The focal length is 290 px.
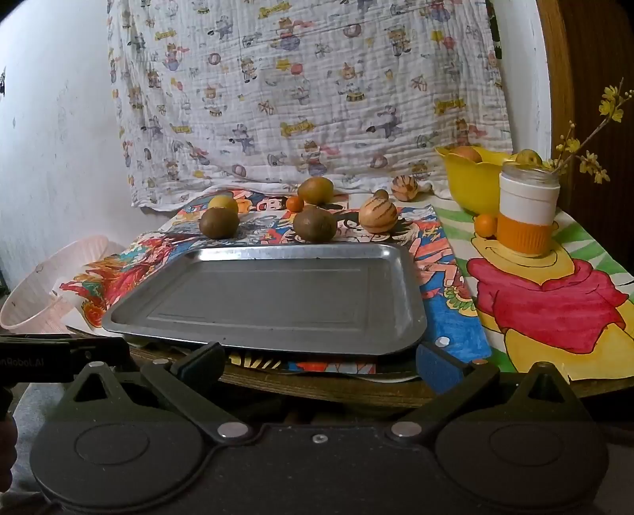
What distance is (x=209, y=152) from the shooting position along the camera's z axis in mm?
637

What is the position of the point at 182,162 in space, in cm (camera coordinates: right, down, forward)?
(-36.1, -28.8, 67.9)

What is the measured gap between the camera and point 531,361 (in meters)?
0.17

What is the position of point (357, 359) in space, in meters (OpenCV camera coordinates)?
(0.025, 0.059, 0.196)

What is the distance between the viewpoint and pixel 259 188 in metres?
0.64

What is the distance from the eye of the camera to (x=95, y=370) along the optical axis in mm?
67

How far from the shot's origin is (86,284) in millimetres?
315

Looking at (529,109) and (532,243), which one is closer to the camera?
(532,243)

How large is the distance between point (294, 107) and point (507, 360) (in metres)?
0.57

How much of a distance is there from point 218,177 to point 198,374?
65.6 cm

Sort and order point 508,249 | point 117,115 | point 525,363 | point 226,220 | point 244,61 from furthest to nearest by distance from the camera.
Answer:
point 117,115 > point 244,61 > point 226,220 > point 508,249 > point 525,363

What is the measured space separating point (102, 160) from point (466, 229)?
108.4 centimetres

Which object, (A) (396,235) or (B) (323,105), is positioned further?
(B) (323,105)

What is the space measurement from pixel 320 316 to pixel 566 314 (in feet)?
0.79

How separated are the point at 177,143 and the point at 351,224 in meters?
0.53

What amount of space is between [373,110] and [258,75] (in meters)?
0.25

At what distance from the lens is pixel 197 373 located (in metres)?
0.10

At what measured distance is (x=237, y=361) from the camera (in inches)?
8.37

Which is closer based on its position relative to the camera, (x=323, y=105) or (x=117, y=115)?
(x=323, y=105)

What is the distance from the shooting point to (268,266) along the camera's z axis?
1.158ft

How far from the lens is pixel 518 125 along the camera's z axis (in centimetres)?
45.3

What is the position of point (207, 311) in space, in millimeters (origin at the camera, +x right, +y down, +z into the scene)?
(-112, 39, 277)

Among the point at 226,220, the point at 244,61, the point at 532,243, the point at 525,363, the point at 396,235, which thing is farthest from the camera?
the point at 244,61
